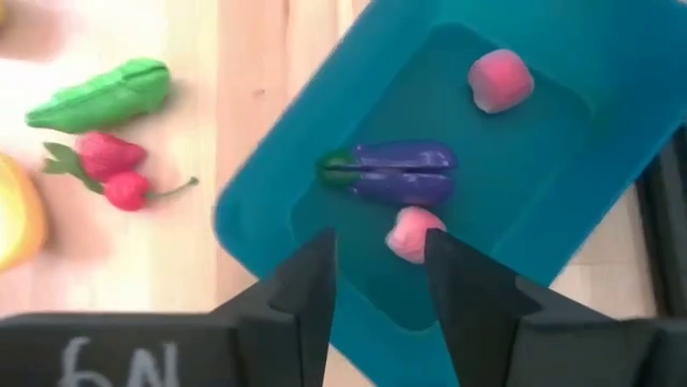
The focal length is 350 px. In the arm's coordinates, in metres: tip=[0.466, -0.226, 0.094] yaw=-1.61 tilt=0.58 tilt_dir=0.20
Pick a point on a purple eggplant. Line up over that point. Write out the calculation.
Purple eggplant: at (399, 171)
Going straight down, the gripper lands at: (387, 258)
Offset right in the image ≈ 0.008 m
Offset up in the image ≈ 0.043 m
Image right, in the arm's axes = (cos(yaw), sin(yaw)) = (cos(-1.61), sin(-1.61)) = (-0.039, -0.999)
Image up, in the arm's axes = (-sin(yaw), cos(yaw)) = (0.999, -0.039)
Move = offset right × image right + offset up × image up = 0.008 × (-0.039, -0.999) + 0.043 × (0.999, -0.039) = (0.043, -0.010) m
Target = tip + move = (0.466, -0.226) + (0.043, -0.010) = (0.509, -0.236) m
Length of the move = √(0.043² + (-0.010)²) = 0.044 m
Already lined up (within 0.02 m)? 0.044 ≥ 0.02, so no
